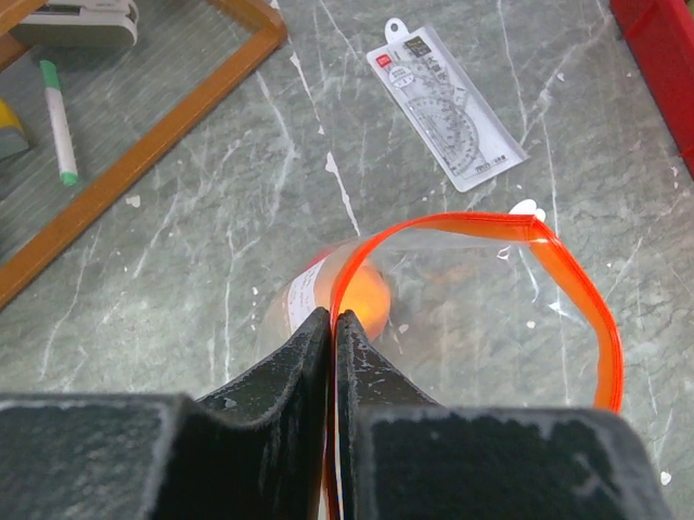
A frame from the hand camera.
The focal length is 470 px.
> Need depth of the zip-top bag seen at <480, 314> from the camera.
In this image, the depth of the zip-top bag seen at <480, 314> is roughly 40.3cm.
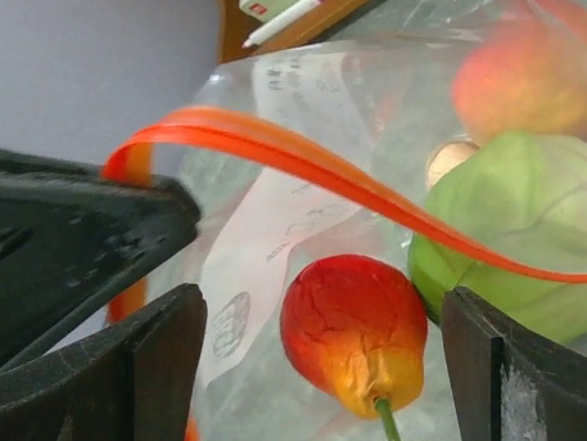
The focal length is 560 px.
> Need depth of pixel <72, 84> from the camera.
In this image, the depth of pixel <72, 84> is roughly 56.7cm.
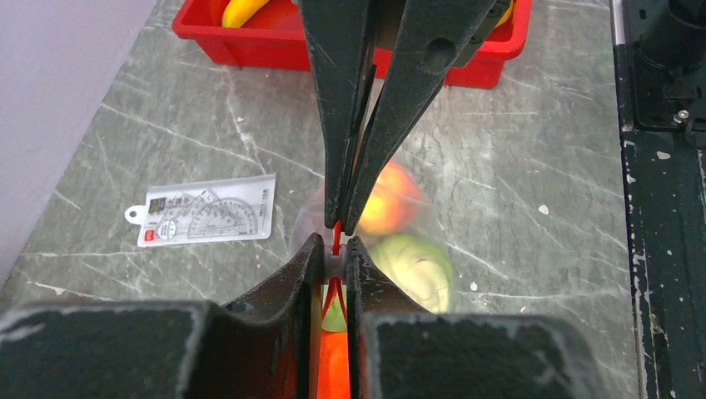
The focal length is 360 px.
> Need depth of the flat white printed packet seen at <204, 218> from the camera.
In this image, the depth of the flat white printed packet seen at <204, 218> is roughly 43.2cm.
